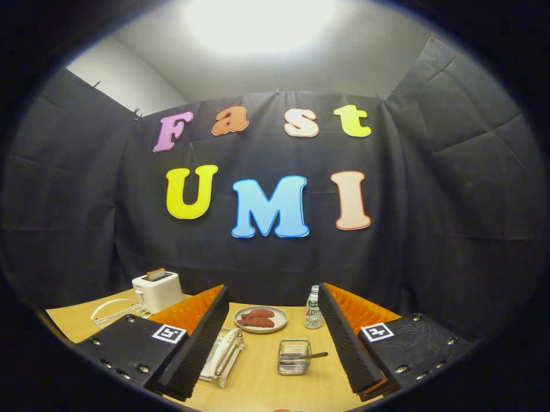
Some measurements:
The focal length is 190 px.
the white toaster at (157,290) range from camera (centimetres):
52.5
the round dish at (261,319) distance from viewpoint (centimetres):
54.5
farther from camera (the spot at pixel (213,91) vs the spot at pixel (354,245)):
spot at pixel (213,91)
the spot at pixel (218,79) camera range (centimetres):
172.7
